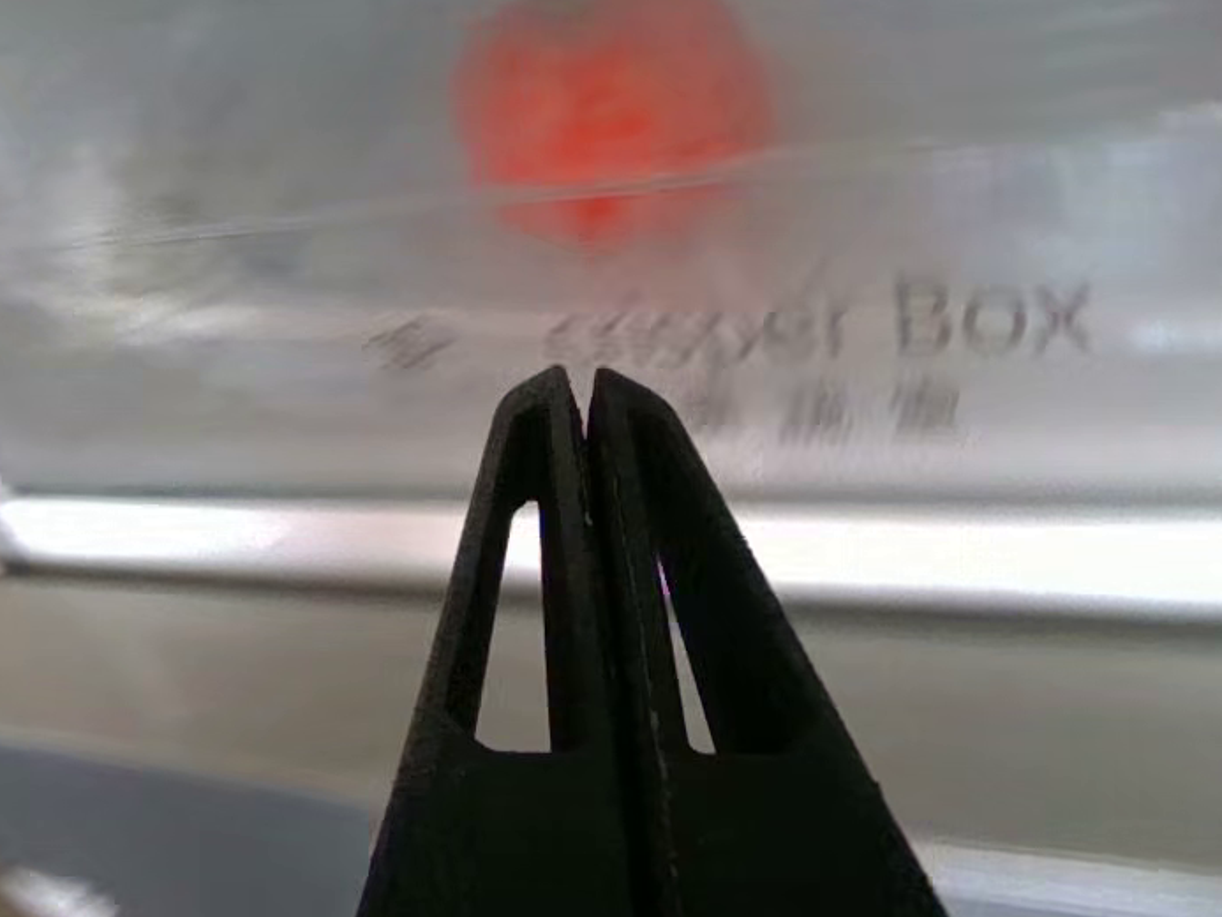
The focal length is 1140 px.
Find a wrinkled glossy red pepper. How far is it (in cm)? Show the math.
Location: (611, 71)
Edge pixels: (462, 138), (761, 63)
Span in pixels = sqrt((761 - 462)^2 + (138 - 63)^2) = 308 px
Real span: about 6.2 cm
Distance = focal length * real span / span in pixels = 1140 * 6.2 / 308 = 22.9 cm
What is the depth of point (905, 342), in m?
0.231
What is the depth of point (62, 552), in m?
0.368
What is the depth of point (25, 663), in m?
0.343
